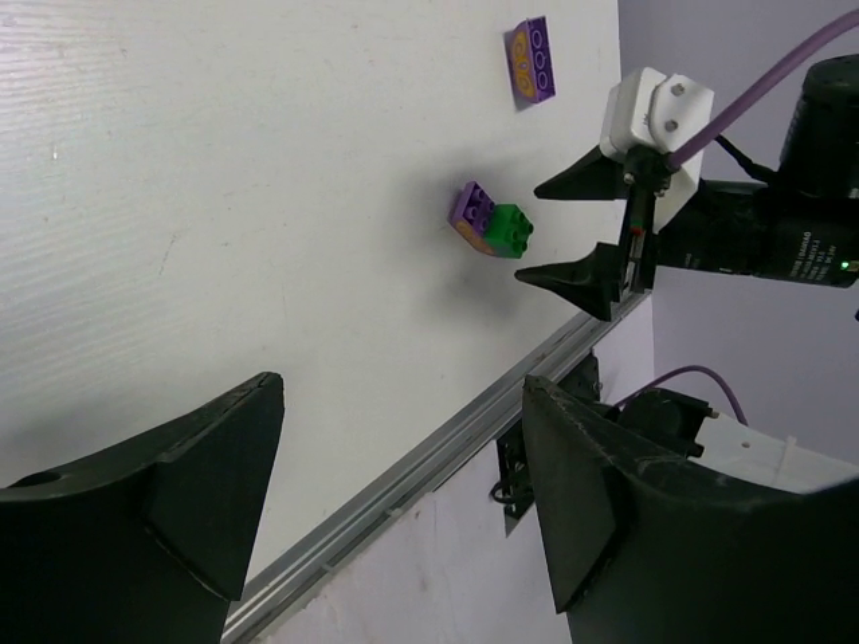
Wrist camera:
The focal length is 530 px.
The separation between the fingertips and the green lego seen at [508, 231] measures twenty-eight centimetres.
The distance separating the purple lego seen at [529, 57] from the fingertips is thirty-eight centimetres.
